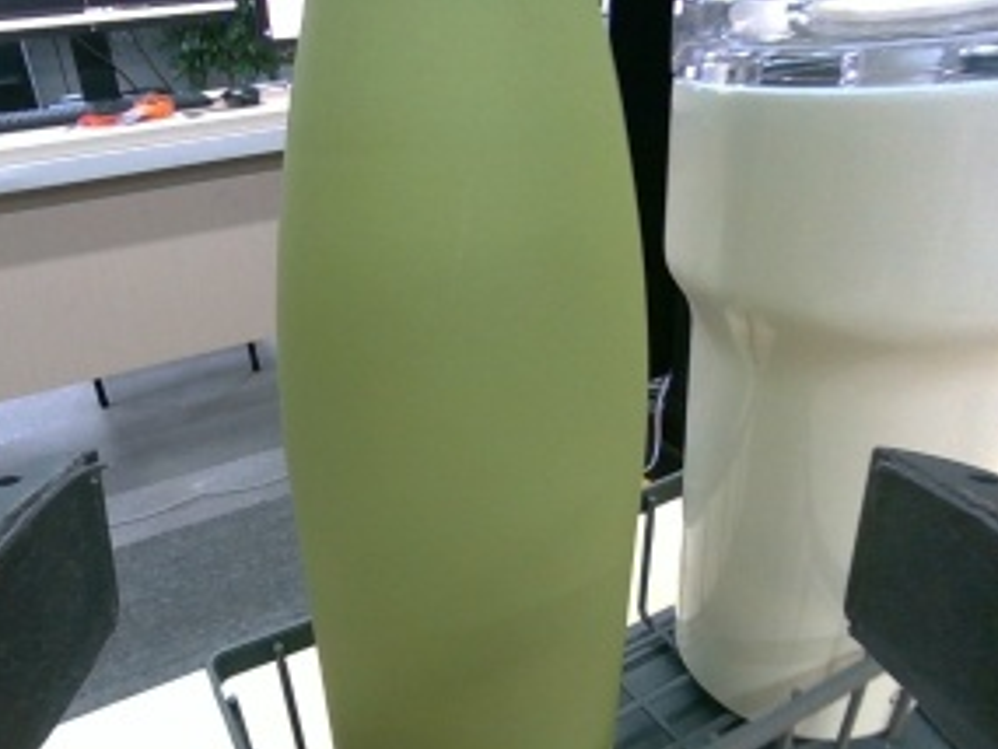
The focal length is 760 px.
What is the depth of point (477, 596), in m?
0.123
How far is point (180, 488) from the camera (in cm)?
163.8
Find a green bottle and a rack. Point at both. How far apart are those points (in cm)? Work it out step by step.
Green bottle: pixel (460, 400), depth: about 10.8 cm
Rack: pixel (730, 740), depth: about 17.6 cm
Gap across the image: about 10.2 cm
Depth gap = 17.6 - 10.8 = 6.8 cm
Straight-line distance = sqrt(gap across the image^2 + depth gap^2) = sqrt(10.2^2 + 6.8^2) = 12.3 cm
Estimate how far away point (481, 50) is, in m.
0.094
